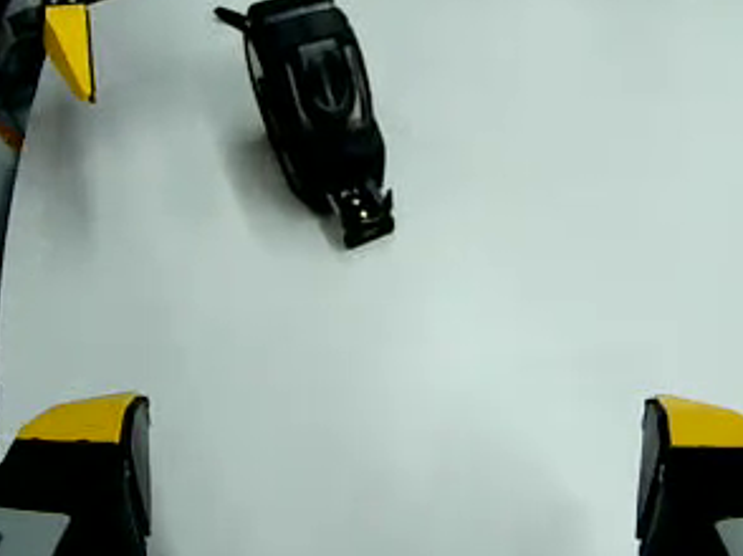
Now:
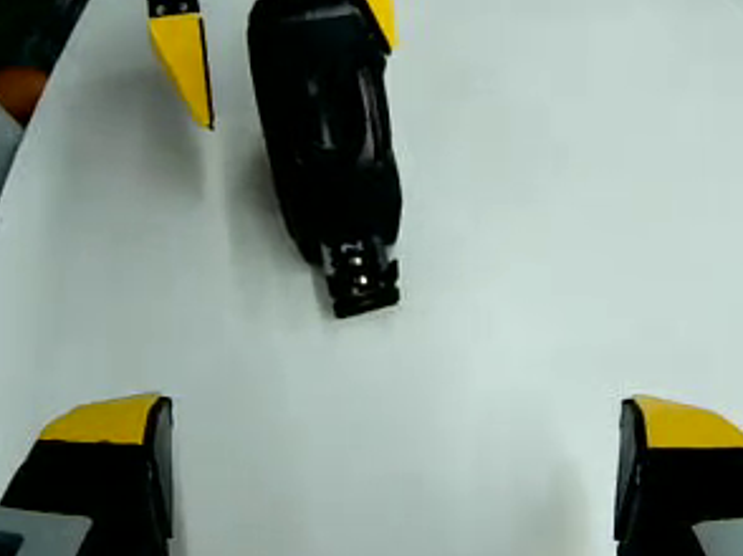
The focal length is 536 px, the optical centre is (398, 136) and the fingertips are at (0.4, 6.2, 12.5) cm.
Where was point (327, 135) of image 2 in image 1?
[330, 94]
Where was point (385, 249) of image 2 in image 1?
[378, 189]
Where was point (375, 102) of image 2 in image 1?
[359, 73]
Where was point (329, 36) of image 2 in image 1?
[316, 25]
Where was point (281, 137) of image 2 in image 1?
[283, 110]
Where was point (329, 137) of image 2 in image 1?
[332, 96]
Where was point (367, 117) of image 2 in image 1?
[355, 84]
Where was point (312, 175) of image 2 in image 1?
[313, 136]
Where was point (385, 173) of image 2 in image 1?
[369, 129]
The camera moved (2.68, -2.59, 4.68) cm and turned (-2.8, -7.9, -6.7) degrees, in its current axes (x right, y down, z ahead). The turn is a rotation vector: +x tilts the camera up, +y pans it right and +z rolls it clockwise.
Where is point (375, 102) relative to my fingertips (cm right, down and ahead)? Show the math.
Same point in image 1: (359, 73)
Lens distortion: small
With the camera's turn undone = (359, 73) rotated by (2.8, 7.9, 6.7) degrees = (442, 46)
Disparity in x = 442 - 375 = 67 px
Pixels from centre = 442 - 398 = 44 px
Depth = (focal length × move right - pixels from centre × move ahead) / disparity = (536 × 2.68 - 44 × 4.68) / 67 = (1436.48 - 205.92) / 67 = 1230.56 / 67 = 18.4 cm
Right of the camera = (x - centre x) × depth / focal length = (375 - 398) × 18.4 / 536 = -0.8 cm
Down from the camera = (y - centre y) × depth / focal length = (102 - 136) × 18.4 / 536 = -1.2 cm
Offset = (right, down, depth) - fingertips = (-0.8, -1.2, 18.4) - (0.4, 6.2, 12.5) = (-1.2, -7.4, 5.9) cm
Would closing now pinch that exact spot? no
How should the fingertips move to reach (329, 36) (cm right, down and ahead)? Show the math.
Same point in image 1: (316, 25)
Lens distortion: small
With the camera's turn undone = (316, 25) rotated by (2.8, 7.9, 6.7) degrees = (405, -6)
Disparity in x = 405 - 329 = 76 px
Pixels from centre = 405 - 398 = 7 px
Depth = (focal length × move right - pixels from centre × move ahead) / disparity = (536 × 2.68 - 7 × 4.68) / 76 = (1436.48 - 32.76) / 76 = 1403.72 / 76 = 18.5 cm
Right of the camera = (x - centre x) × depth / focal length = (329 - 398) × 18.5 / 536 = -2.4 cm
Down from the camera = (y - centre y) × depth / focal length = (36 - 136) × 18.5 / 536 = -3.5 cm
Offset = (right, down, depth) - fingertips = (-2.4, -3.5, 18.5) - (0.4, 6.2, 12.5) = (-2.8, -9.7, 6.0) cm
Would closing now pinch that exact spot? no
